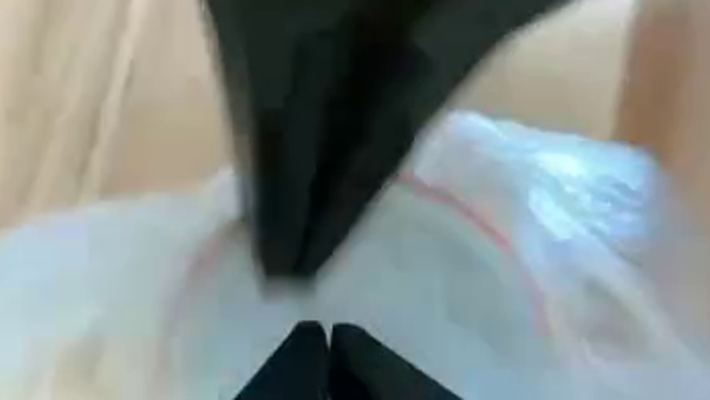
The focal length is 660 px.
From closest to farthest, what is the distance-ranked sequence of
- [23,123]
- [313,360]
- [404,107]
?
[313,360], [404,107], [23,123]

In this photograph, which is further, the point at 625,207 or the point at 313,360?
the point at 625,207

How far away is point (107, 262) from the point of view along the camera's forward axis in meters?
0.223

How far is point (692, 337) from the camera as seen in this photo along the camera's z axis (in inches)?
10.75

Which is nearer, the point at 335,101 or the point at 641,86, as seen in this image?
the point at 335,101

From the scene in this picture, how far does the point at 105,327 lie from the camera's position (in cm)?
22.1

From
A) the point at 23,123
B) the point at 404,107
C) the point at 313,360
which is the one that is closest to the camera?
the point at 313,360

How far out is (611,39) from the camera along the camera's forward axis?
27.8cm

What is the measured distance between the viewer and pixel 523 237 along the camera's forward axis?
0.261 metres

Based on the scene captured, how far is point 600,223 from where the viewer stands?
0.884 feet

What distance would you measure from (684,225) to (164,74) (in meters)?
0.211

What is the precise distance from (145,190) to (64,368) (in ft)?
0.224

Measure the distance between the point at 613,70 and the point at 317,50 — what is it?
7.84 inches

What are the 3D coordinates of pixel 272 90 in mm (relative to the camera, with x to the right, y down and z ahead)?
(-15, -19, 116)

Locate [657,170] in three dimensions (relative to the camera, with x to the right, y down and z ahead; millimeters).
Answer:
(119, -11, 278)

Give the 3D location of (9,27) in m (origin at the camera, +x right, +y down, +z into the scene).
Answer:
(-0.121, -0.061, 0.224)

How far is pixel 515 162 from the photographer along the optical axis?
0.263 m

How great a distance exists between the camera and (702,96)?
0.286 meters

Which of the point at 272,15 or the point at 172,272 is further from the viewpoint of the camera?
the point at 172,272

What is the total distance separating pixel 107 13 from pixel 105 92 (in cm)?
2.9

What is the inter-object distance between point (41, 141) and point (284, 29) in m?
0.149

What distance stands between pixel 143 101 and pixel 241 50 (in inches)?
5.28

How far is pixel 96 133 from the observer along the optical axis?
22.7 cm
